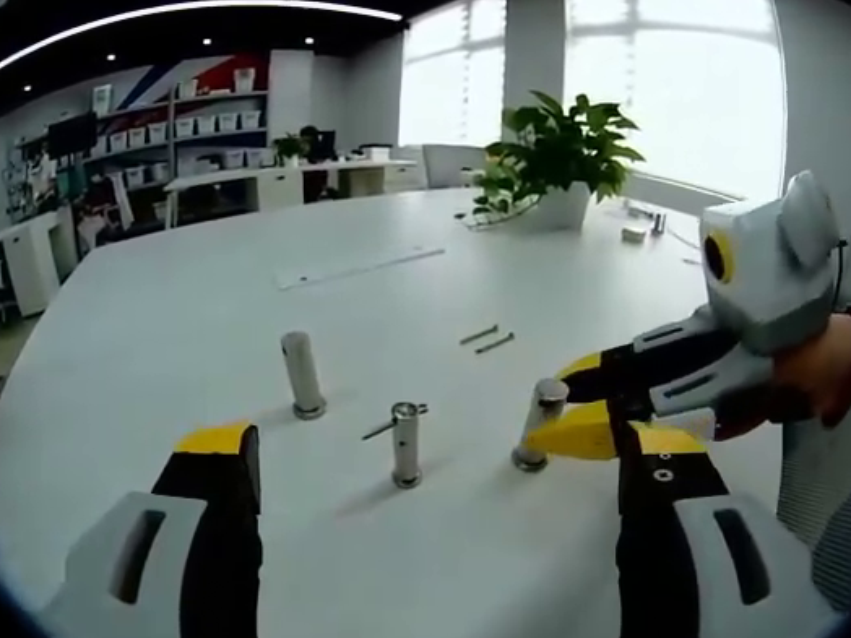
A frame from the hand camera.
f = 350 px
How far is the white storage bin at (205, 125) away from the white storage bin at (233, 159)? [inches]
28.7 inches.
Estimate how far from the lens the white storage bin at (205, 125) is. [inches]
153.6 inches.
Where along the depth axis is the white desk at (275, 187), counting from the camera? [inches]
104.6 inches.
